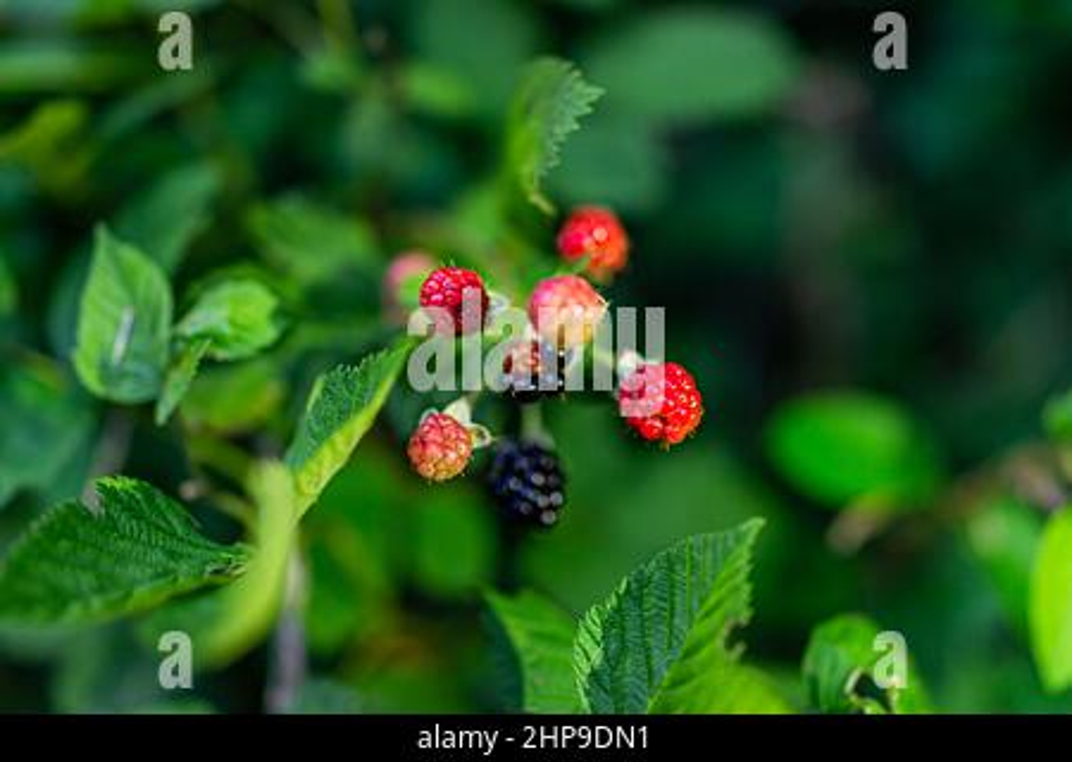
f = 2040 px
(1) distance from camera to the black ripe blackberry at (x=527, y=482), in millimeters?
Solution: Approximately 356 mm.
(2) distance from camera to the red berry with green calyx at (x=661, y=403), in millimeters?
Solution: Approximately 342 mm.
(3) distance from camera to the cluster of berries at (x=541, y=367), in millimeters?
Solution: Approximately 347 mm.
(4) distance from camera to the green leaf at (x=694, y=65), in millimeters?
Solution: Approximately 512 mm.
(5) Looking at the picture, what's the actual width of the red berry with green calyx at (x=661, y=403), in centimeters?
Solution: Approximately 1.5 cm.
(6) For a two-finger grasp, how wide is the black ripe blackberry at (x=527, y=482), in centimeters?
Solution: Approximately 1.3 cm.
